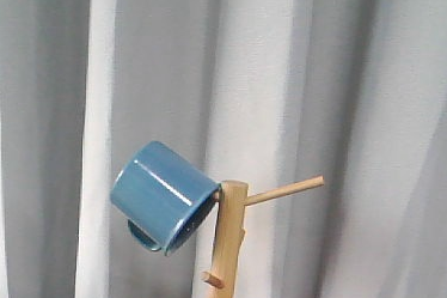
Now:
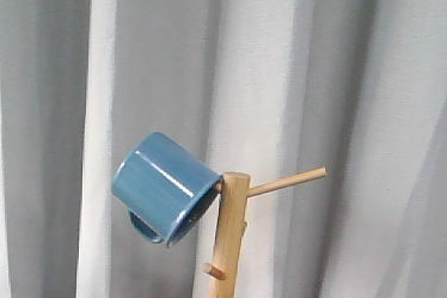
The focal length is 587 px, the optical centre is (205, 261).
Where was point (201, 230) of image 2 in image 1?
[199, 238]
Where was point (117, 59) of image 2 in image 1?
[116, 68]
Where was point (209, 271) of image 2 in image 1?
[207, 279]
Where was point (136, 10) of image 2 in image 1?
[135, 20]
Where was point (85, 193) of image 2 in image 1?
[84, 201]
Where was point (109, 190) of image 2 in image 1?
[108, 199]
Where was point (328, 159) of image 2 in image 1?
[325, 168]
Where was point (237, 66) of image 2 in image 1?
[235, 75]
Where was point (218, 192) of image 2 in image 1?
[216, 200]
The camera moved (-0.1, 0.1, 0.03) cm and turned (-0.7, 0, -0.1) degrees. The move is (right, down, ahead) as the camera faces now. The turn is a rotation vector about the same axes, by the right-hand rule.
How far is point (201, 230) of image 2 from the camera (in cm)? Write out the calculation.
Same point in image 1: (199, 238)
Lens distortion: small
Without the rotation = (199, 238) rotated by (0.7, 0, 0.1) degrees = (199, 231)
Shift in x = 199 - 201 = -2 px, too small to triangulate
Depth ~ 61.1 cm
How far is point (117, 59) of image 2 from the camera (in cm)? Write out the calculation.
Same point in image 1: (116, 68)
Lens distortion: small
Without the rotation = (116, 68) rotated by (0.7, 0, 0.1) degrees = (116, 60)
Shift in x = 116 - 117 = -1 px, too small to triangulate
Depth ~ 55.8 cm
